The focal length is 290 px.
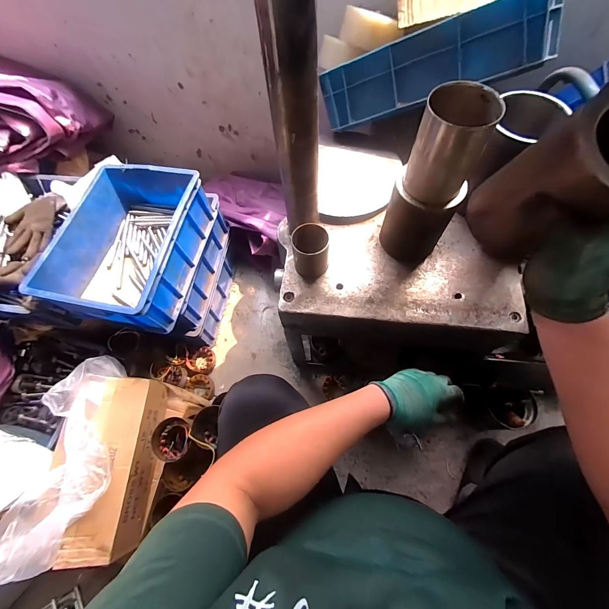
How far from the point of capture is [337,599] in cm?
23.9

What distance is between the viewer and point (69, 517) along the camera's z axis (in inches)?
23.30

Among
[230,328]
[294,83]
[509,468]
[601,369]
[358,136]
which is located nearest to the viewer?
[601,369]

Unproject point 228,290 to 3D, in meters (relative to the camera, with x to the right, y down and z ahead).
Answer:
(-0.277, -0.051, 1.069)

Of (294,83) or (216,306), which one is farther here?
(216,306)

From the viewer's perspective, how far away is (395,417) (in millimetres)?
455

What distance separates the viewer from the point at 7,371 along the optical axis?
2.697 feet

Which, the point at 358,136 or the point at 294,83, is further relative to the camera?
the point at 358,136

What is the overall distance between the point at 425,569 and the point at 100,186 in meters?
1.007

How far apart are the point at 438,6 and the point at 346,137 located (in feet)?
1.191

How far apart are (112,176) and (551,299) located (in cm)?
98.3

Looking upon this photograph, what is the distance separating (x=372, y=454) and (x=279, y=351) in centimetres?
41.2

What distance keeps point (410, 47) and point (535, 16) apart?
0.200 meters

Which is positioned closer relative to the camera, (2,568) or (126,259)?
(2,568)

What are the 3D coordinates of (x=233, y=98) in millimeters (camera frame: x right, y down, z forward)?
(-231, -672, 959)

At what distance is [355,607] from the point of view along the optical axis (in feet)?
0.770

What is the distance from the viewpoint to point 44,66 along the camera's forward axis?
884 millimetres

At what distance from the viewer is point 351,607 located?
23.4 centimetres

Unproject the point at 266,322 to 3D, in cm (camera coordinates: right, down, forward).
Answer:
(-13.4, 6.1, 102.5)

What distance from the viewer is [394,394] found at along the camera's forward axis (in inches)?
18.31

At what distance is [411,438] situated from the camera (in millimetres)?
818

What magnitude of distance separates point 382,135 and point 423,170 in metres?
0.527

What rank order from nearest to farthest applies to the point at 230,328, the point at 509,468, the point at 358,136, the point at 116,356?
the point at 509,468
the point at 116,356
the point at 358,136
the point at 230,328
